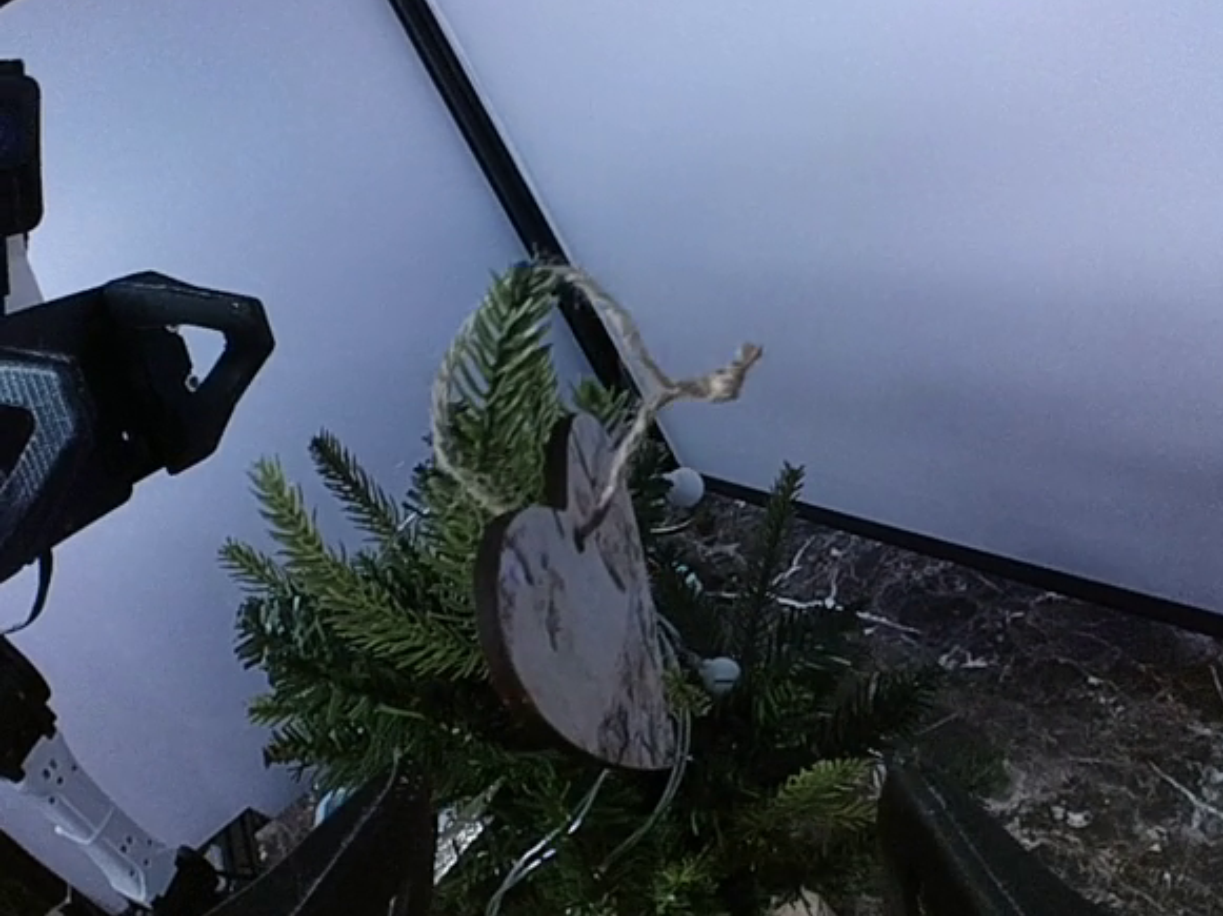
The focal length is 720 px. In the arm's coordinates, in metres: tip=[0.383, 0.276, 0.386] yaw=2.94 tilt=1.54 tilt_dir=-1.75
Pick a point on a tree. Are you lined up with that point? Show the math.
Tree: at (773, 809)
Where the gripper would land if it went straight down: below the image
Gap right in the image: about -0.009 m
Gap up in the image: about 0.064 m
Image right, in the arm's axes = (cos(yaw), sin(yaw)) = (cos(2.94), sin(2.94)) = (-0.980, 0.200)
Image up, in the arm's axes = (-sin(yaw), cos(yaw)) = (-0.200, -0.980)
Move = gap right * image right + gap up * image up = -0.009 * (-0.980, 0.200) + 0.064 * (-0.200, -0.980) = (-0.004, -0.065) m
New position = tip + move = (0.383, 0.276) + (-0.004, -0.065) = (0.379, 0.211) m
Distance to move = sqrt((-0.004)^2 + (-0.065)^2) = 0.065 m
Lined up (within 0.02 m)? 0.065 >= 0.02, so no
